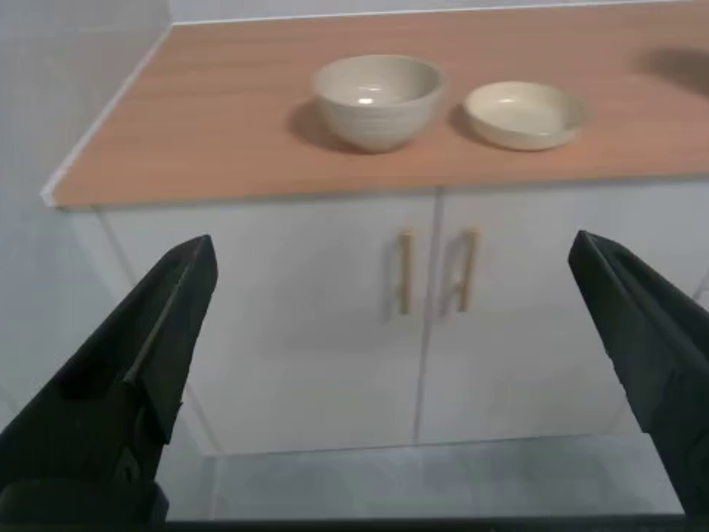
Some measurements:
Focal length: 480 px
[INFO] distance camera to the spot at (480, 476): 0.965 meters
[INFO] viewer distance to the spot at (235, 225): 0.503 meters
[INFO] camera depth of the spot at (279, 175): 0.475 meters
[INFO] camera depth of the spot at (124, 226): 0.497 meters
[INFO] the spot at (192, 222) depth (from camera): 0.498 meters
